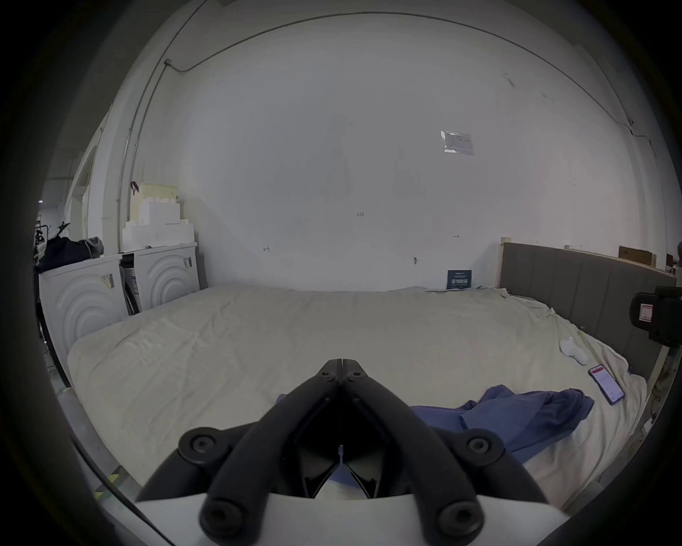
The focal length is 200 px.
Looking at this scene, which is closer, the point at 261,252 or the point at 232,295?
the point at 232,295

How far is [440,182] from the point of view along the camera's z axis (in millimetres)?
1070

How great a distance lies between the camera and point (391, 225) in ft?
3.827

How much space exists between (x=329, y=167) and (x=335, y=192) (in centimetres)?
17.3

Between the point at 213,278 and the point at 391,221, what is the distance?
1417mm

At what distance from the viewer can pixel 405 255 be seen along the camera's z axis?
118.4 centimetres

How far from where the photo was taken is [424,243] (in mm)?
1155

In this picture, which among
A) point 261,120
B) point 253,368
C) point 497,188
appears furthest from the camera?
point 261,120

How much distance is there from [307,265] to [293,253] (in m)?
0.121

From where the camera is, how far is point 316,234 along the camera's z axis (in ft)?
4.078

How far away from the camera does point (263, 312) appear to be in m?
0.835

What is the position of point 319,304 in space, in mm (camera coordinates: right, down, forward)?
(-105, 148, 952)

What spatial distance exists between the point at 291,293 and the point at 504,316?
1.084m

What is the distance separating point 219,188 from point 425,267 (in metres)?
1.591

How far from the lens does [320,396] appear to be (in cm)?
7.2

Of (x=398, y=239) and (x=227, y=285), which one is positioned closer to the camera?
(x=398, y=239)

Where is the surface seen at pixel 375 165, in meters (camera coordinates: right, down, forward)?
(0.207, -0.662, 1.111)

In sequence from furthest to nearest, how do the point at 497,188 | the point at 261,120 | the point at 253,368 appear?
the point at 261,120 > the point at 497,188 > the point at 253,368

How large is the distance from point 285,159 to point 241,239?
2.114ft

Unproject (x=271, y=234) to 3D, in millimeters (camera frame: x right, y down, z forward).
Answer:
(-472, -263, 1287)

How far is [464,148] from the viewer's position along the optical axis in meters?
0.992

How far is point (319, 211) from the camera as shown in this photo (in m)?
1.214

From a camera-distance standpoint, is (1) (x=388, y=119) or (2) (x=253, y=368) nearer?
(2) (x=253, y=368)
